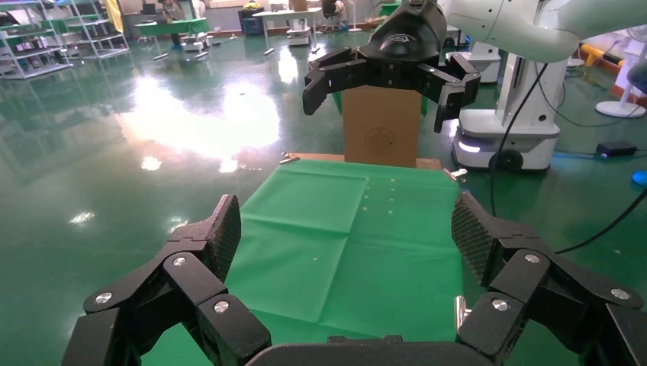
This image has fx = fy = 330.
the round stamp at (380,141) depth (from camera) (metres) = 1.459
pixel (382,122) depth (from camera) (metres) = 1.406
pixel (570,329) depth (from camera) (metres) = 0.098
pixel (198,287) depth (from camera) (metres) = 0.096
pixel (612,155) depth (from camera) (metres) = 1.973
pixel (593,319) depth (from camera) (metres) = 0.092
